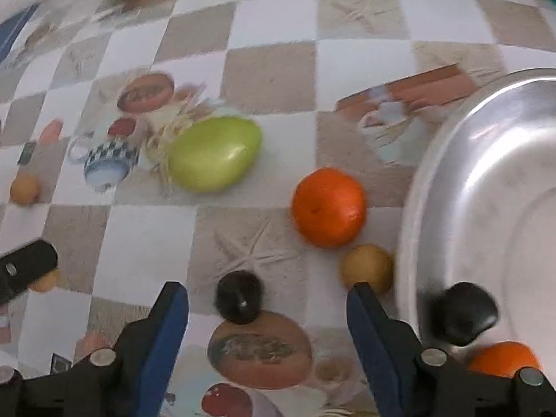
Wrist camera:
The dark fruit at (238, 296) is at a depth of 0.156 meters.
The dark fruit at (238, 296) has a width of 0.021 meters.
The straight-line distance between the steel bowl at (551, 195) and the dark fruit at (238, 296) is 0.181 meters.
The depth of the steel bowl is 0.151 meters.
